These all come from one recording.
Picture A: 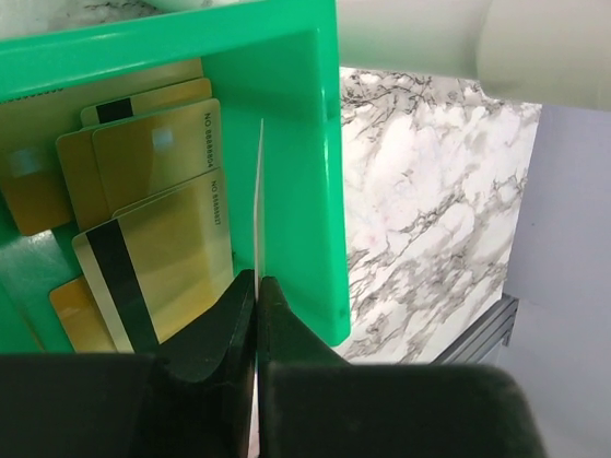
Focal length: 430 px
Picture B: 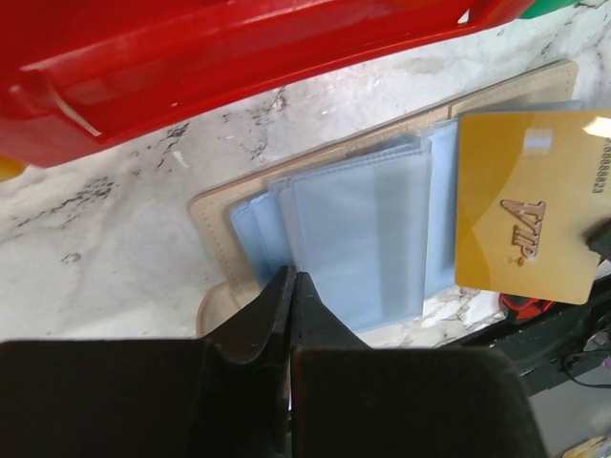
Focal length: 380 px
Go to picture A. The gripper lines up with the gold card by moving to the left.
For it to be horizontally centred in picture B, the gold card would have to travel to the left.
